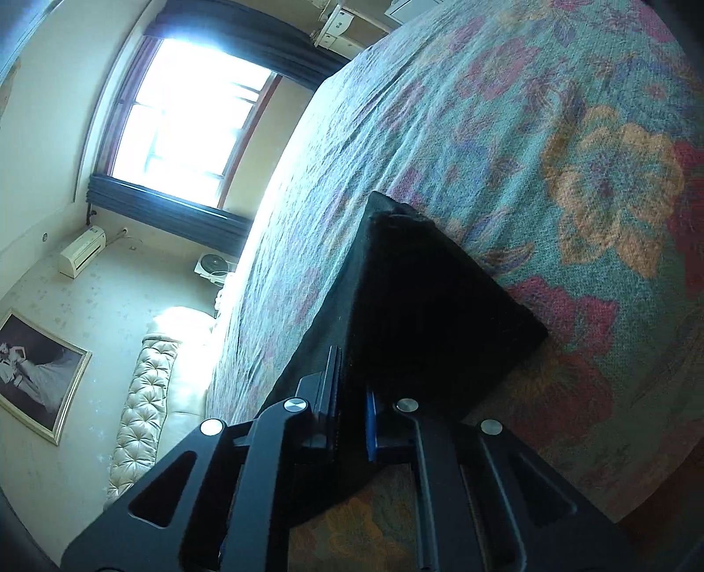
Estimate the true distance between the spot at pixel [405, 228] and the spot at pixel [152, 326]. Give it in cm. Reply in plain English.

Straight-line distance, the spot at pixel [405, 228] to the spot at pixel [152, 326]: 244 cm.

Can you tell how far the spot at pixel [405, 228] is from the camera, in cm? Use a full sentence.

The distance between the lens and the spot at pixel [405, 228] is 10 cm.

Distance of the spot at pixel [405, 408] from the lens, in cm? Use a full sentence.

The camera depth at the spot at pixel [405, 408] is 8 cm.

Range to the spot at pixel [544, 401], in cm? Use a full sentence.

From the viewpoint of this photo, the spot at pixel [544, 401] is 8 cm away.

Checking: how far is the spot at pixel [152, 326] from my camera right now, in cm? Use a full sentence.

Along the camera's viewing axis, the spot at pixel [152, 326] is 179 cm out.

